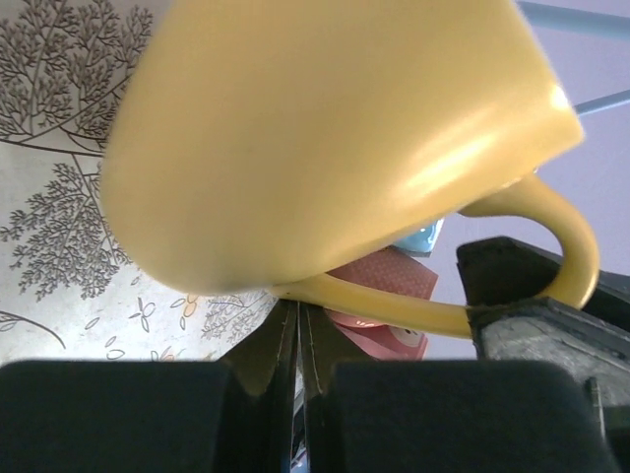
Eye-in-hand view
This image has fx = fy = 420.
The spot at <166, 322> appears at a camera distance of 18.8 centimetres.
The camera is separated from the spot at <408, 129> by 8.5 centimetres.
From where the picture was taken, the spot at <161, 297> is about 17.8 centimetres away.
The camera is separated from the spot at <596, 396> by 10.5 centimetres.
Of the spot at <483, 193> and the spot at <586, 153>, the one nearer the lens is the spot at <483, 193>.
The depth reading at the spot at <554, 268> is 10.3 centimetres.
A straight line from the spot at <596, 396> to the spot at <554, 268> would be 3.4 centimetres long.
